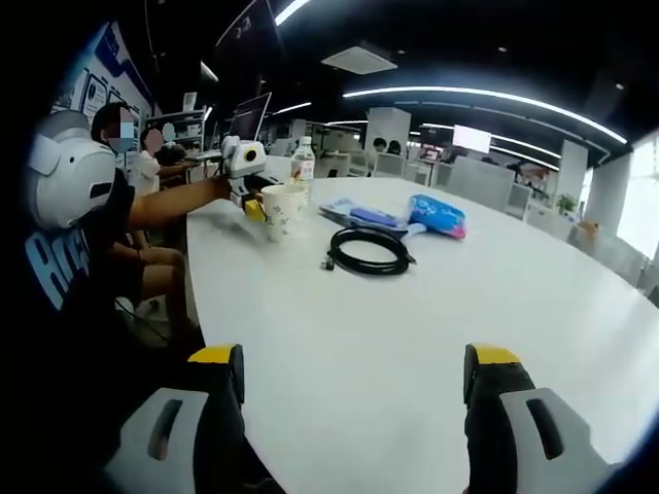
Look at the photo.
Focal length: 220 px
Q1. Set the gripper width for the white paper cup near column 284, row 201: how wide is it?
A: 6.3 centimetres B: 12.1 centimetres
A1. A: 6.3 centimetres

